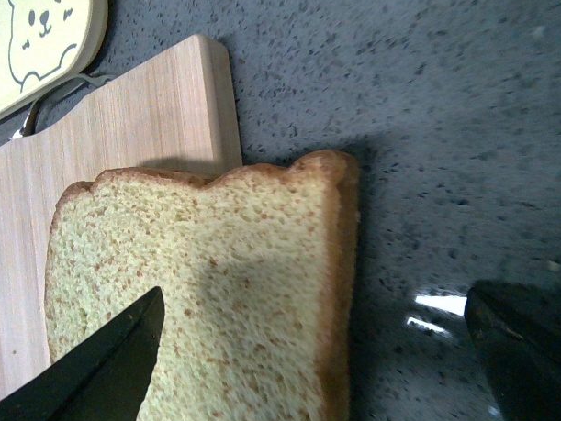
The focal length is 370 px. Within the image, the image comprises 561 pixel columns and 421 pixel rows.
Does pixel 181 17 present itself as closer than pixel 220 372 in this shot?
No

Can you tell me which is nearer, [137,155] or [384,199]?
[384,199]

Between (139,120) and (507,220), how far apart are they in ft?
0.446

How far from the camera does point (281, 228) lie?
9.7 centimetres

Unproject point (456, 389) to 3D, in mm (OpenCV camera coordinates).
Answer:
(48, 49, 99)

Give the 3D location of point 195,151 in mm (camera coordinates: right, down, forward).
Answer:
(-31, -22, 134)

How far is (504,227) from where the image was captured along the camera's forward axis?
0.093m

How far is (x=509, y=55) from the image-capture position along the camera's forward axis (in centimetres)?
9.2

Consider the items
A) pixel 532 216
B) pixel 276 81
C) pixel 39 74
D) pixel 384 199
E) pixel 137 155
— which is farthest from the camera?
pixel 39 74

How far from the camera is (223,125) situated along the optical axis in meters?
0.134

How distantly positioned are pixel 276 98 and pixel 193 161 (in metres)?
0.038

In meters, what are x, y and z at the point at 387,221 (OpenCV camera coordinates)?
(0.032, 0.003, 0.110)

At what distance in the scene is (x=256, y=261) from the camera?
10.2cm

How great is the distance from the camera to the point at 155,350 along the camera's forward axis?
9.5 cm

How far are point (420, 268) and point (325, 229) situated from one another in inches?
1.34

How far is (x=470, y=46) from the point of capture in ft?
0.317

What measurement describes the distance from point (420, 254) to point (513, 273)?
23 mm

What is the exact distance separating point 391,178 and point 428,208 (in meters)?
0.014

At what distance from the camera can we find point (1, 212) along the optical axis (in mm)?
226

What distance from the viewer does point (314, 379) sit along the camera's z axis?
9.3cm

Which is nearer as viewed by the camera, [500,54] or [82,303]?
[500,54]

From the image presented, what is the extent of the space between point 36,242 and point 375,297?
19.0cm

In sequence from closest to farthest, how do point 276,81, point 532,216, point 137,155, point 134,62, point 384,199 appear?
point 532,216, point 384,199, point 276,81, point 137,155, point 134,62
